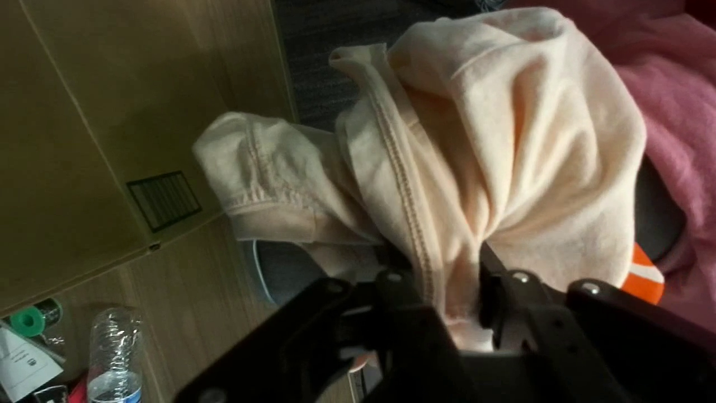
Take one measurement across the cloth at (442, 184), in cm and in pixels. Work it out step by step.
Actual size ≈ 13.1 cm
Endpoints: (307, 250), (629, 94)
Size in the image = √((629 − 307)² + (250 − 94)²) = 358 px
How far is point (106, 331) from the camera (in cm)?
55.0
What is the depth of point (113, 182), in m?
0.265
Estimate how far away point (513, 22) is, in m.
0.147
